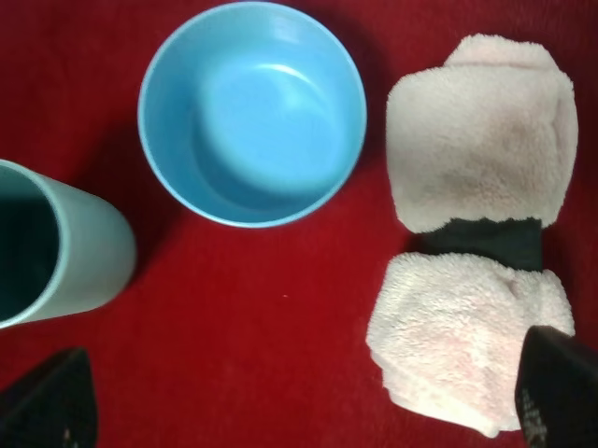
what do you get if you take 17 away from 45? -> 45 minus 17 is 28.
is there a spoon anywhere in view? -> no, i don't see a spoon in the picture.
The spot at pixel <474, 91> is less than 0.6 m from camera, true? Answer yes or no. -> yes
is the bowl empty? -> yes, there's nothing inside the bowl.
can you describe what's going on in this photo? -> a light blue bowl and a pale cup lying on its side are on a dark red surface. to the right are two pale, fluffy folded cloths with a flat black piece showing between them. dark gripper fingers poke in at the bottom corners.
